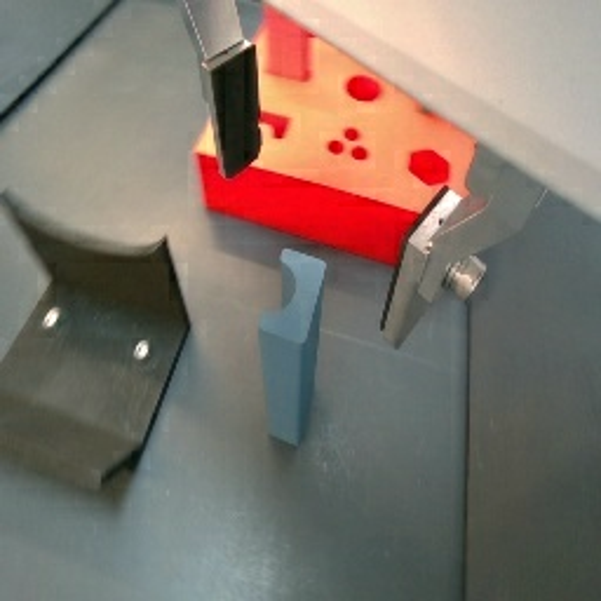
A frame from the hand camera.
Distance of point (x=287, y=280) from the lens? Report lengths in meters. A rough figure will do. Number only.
0.19
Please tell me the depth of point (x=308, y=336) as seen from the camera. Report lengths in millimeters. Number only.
171
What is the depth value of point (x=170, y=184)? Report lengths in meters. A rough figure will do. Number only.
0.36
